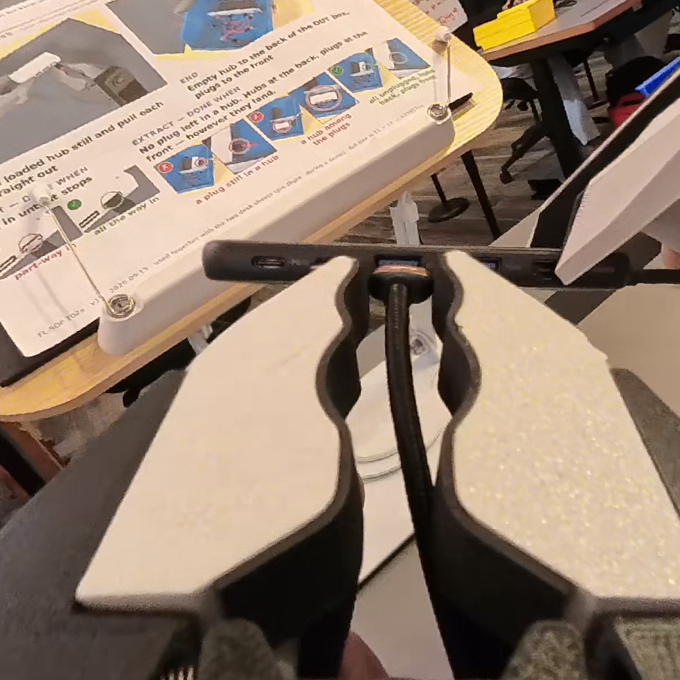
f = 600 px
Question: The point at x=124, y=560 is how far from the camera?
Answer: About 7 cm.

Question: Looking at this photo, what's the depth of the point at x=424, y=79?
Answer: About 34 cm.

Question: Which has the larger depth value, the point at x=313, y=588 or the point at x=402, y=596?
Answer: The point at x=402, y=596.

